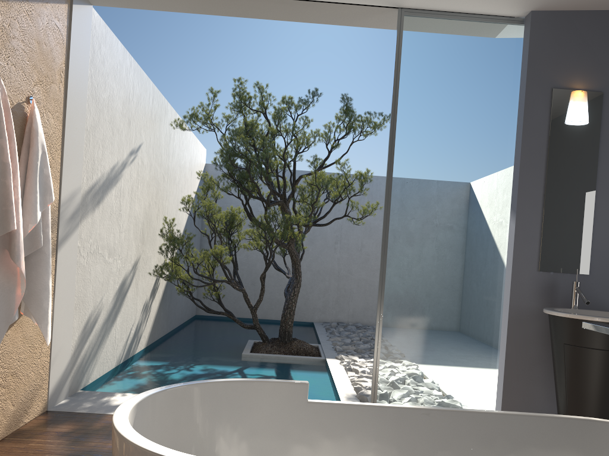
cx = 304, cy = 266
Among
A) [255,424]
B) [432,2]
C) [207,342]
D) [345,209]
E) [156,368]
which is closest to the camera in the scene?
[255,424]

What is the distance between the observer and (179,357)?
19.8 feet

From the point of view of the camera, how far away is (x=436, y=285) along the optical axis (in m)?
3.76

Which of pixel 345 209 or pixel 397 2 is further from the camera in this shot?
pixel 345 209

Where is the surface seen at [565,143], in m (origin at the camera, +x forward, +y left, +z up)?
(3.64, -1.80, 0.85)

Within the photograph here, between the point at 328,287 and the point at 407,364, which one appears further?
the point at 328,287

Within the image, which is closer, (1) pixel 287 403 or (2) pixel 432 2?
(1) pixel 287 403

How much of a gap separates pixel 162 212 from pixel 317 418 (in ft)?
16.6

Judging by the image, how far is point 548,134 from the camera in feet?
12.0

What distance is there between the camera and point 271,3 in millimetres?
3756

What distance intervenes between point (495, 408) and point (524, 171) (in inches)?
66.9

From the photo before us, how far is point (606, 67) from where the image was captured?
365cm

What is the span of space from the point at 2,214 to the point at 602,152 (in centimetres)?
380

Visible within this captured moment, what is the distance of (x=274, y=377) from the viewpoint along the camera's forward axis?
5345 mm

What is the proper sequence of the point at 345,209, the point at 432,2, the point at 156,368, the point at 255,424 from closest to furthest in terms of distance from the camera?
the point at 255,424, the point at 432,2, the point at 156,368, the point at 345,209

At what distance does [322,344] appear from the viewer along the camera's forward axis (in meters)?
7.26

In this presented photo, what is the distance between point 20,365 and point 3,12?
2.04 m

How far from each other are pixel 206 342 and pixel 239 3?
4505 millimetres

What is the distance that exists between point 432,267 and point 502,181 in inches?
31.1

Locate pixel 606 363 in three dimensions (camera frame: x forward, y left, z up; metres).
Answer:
(3.03, -1.74, -0.56)

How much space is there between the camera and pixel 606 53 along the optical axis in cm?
364

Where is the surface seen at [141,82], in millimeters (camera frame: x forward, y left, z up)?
(5357, 1662, 1875)

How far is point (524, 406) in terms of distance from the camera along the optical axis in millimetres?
3683
